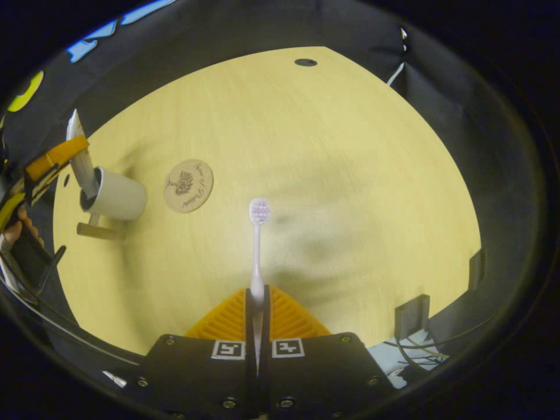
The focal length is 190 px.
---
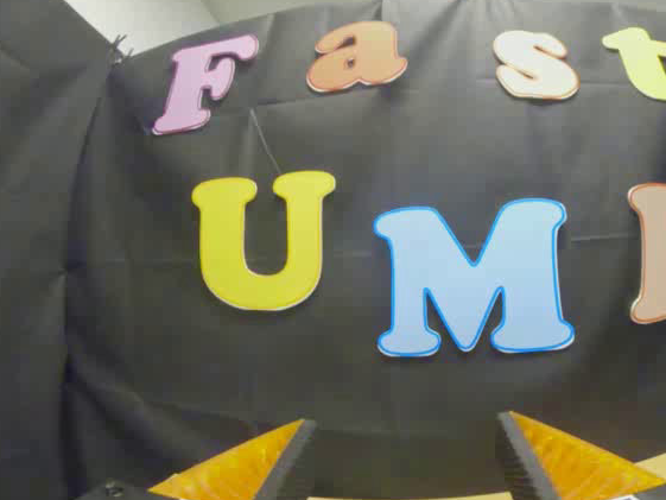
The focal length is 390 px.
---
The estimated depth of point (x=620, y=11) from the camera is 59.7 cm.
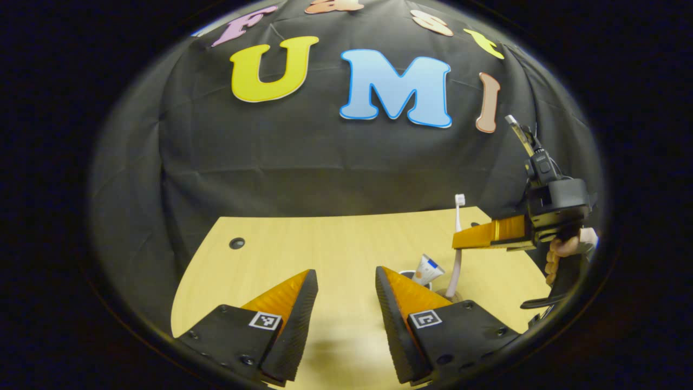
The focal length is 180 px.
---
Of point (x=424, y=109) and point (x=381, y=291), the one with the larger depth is point (x=424, y=109).
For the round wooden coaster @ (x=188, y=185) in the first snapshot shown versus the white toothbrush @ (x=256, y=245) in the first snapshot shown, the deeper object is the round wooden coaster.
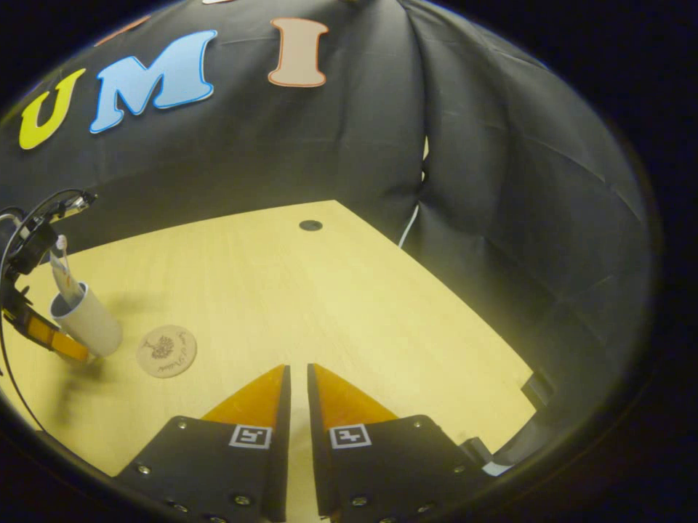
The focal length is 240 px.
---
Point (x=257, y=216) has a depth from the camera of 56.2 cm.
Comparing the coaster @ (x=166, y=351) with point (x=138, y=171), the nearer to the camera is the coaster @ (x=166, y=351).
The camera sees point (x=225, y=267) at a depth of 36.6 cm.
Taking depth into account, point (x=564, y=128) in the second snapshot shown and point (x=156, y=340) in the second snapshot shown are 107.9 cm apart.
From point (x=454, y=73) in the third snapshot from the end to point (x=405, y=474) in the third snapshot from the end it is 99.3 cm.
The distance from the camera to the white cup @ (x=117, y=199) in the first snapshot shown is 20.5 cm.
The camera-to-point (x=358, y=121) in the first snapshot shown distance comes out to 27.5 cm.
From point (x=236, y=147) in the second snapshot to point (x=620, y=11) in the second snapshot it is 110.5 cm.
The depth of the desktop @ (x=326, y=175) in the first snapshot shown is 25.6 cm.
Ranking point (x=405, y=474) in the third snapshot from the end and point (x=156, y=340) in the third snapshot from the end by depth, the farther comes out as point (x=156, y=340) in the third snapshot from the end.
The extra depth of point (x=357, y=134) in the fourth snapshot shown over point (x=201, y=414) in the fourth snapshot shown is 39.4 cm.
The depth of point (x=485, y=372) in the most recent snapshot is 24.8 cm.
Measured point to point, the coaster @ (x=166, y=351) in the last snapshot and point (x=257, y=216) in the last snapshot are 44.2 cm apart.
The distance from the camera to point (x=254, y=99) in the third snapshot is 44.8 cm.
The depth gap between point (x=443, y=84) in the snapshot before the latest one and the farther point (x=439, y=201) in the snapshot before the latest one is 28.7 cm.
